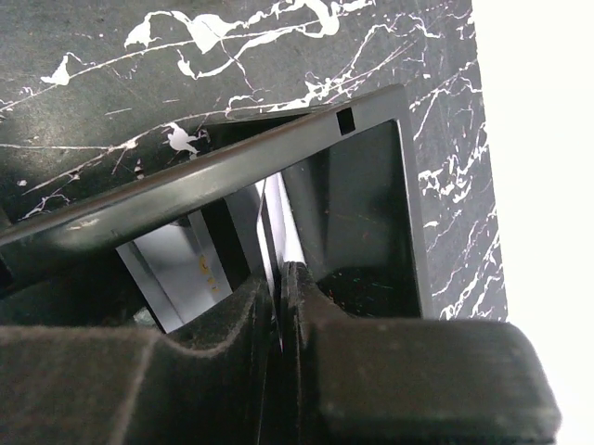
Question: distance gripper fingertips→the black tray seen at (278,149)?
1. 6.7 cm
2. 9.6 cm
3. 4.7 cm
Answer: 1

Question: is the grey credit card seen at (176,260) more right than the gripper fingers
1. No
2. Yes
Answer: 1

